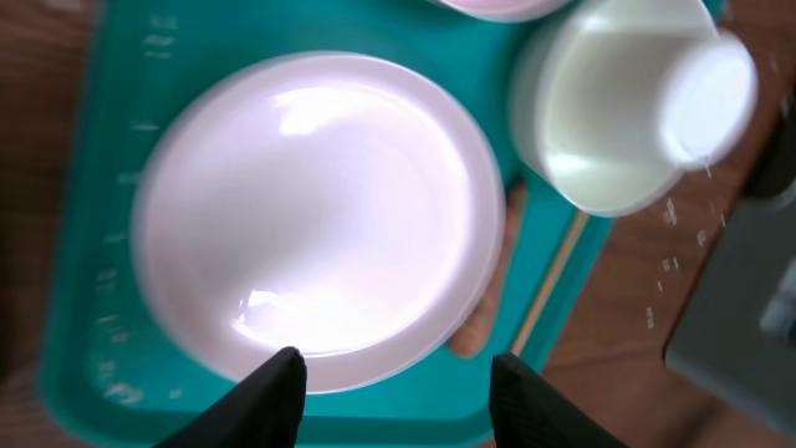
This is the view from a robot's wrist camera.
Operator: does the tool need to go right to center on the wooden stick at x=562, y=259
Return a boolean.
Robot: True
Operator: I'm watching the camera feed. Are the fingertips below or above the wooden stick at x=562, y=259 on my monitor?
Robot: Below
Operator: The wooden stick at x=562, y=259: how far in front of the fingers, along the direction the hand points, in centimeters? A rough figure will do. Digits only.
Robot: 18
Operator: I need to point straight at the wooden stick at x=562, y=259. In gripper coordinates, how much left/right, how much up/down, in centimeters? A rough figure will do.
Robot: right 12 / down 8
